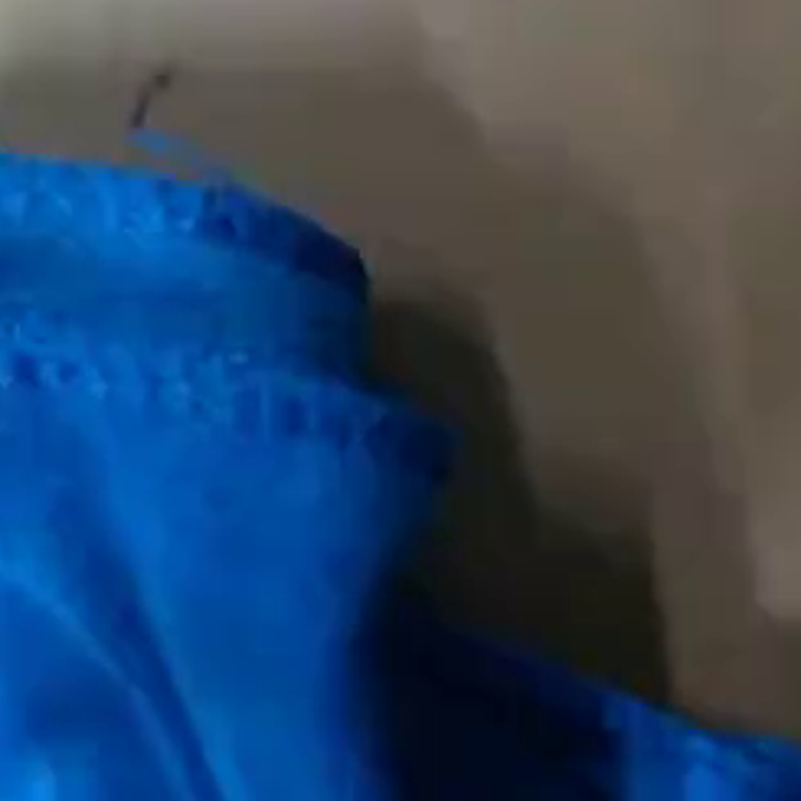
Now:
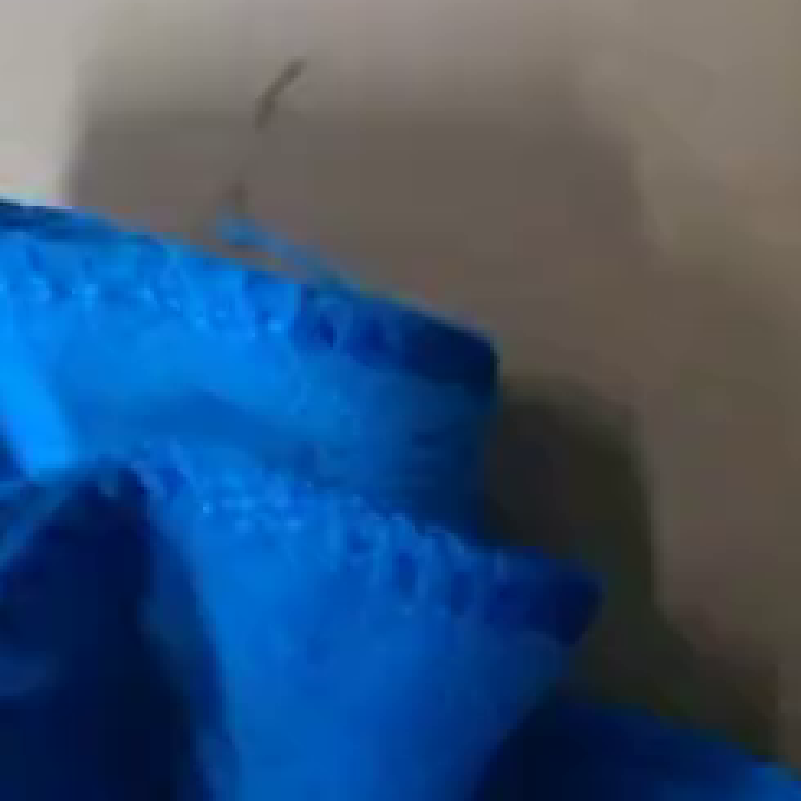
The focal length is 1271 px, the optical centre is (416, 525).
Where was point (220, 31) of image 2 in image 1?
[84, 36]
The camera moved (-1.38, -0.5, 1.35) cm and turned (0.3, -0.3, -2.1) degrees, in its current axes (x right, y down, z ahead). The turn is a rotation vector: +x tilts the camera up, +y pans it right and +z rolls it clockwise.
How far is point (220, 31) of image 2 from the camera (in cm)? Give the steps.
Match in image 1: (84, 36)
Lens distortion: small
With the camera's turn undone = (84, 36) rotated by (-0.3, 0.3, 2.1) degrees = (110, 33)
Disparity in x = 110 - 220 = -110 px
Pixels from centre = 110 - 416 = -306 px
Depth = (focal length · move right - pixels from centre · move ahead) / disparity = (1271 · (-1.38) - (-306) · 1.35) / (-110) = (-1753.98 - (-413.1)) / (-110) = -1340.88 / (-110) = 12.2 cm
